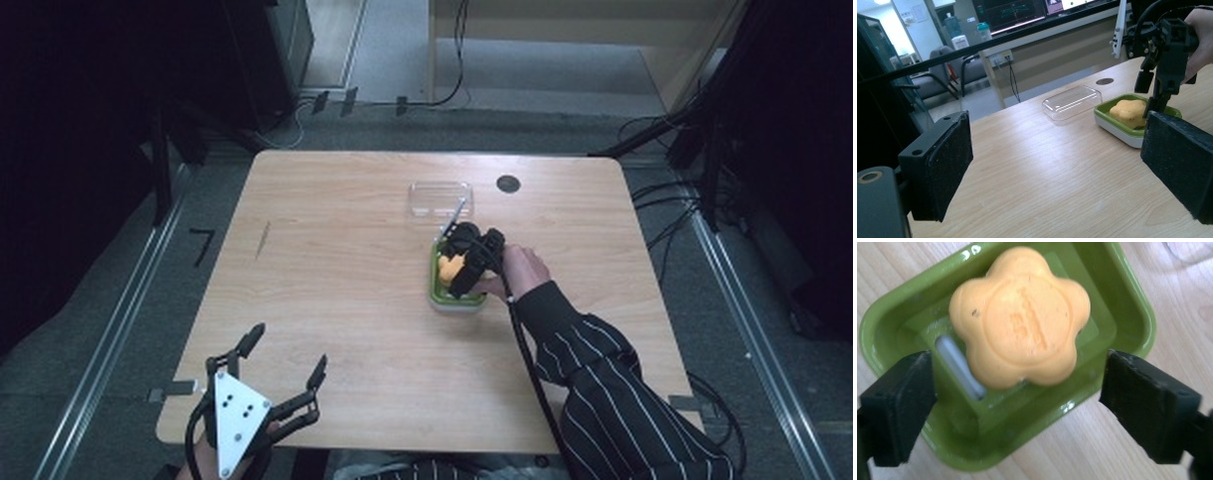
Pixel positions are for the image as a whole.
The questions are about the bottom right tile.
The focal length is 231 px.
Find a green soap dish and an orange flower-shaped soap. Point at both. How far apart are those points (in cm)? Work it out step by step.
Green soap dish: at (1132, 298), depth ≈ 11.2 cm
Orange flower-shaped soap: at (1020, 318), depth ≈ 7.9 cm
Offset in the image plane ≈ 5.9 cm
Depth offset = 11.2 - 7.9 = 3.3 cm
Straight-line distance = sqrt(offset in the image plane^2 + depth offset^2) = sqrt(5.9^2 + 3.3^2) = 6.8 cm
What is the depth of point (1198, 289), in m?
0.160
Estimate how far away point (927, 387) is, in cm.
8.2
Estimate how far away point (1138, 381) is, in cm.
7.1
